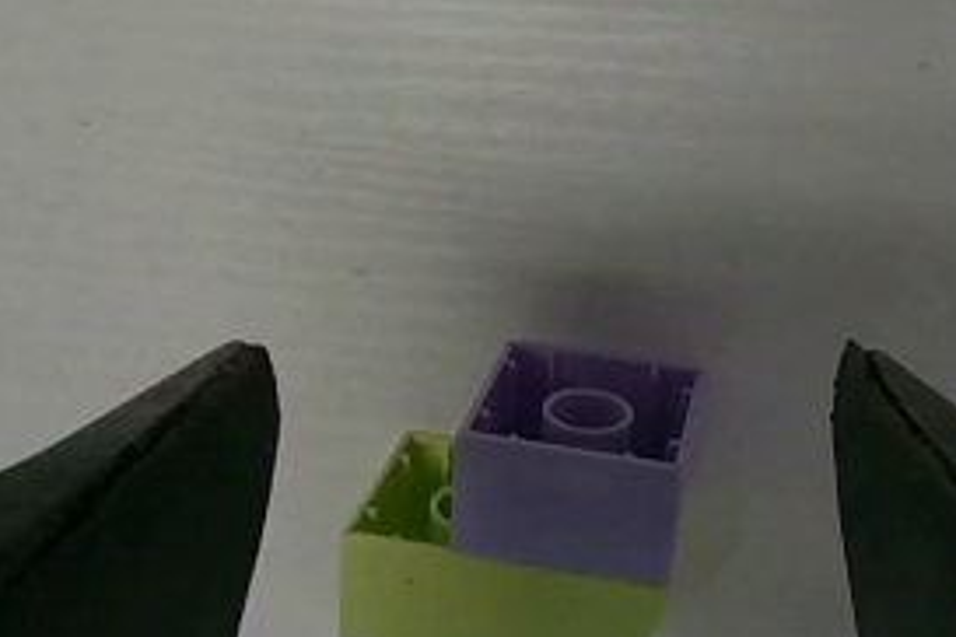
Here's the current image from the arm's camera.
To grasp the pale purple lego, the gripper must open about 31 mm.
